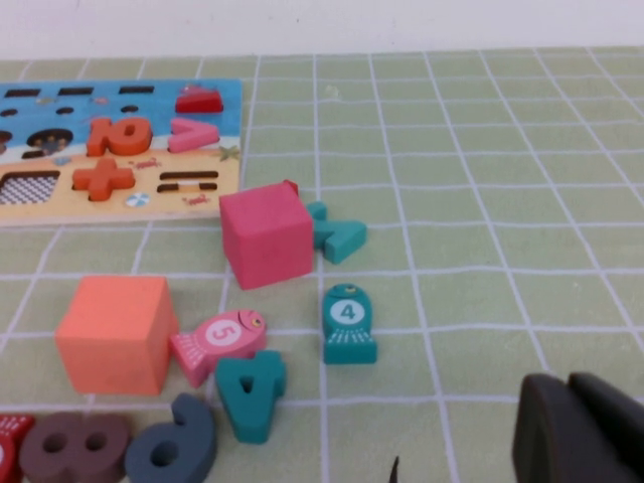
- Given the magenta cube located at (x=267, y=238) and the orange cube located at (x=114, y=333), return the one farther from the camera.
- The magenta cube
- Judging by the image, how wide do you think the orange cube located at (x=114, y=333) is?
- 1.8 inches
- Say how far the magenta cube located at (x=267, y=238) is from the orange cube located at (x=114, y=333).
- 3.3 inches
